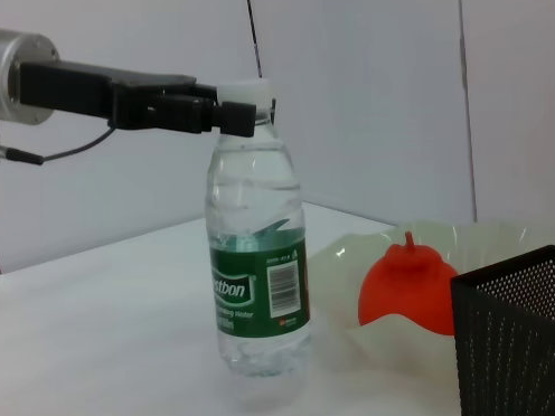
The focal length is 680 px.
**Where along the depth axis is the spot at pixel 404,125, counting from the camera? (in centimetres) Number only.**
73.8

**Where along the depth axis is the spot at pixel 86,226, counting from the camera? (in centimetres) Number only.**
91.3

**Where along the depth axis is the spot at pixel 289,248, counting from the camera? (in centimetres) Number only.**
43.7

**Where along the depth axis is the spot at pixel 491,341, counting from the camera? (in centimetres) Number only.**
32.4

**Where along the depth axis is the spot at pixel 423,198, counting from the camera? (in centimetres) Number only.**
74.6

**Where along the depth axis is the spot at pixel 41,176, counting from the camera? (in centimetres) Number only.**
87.4

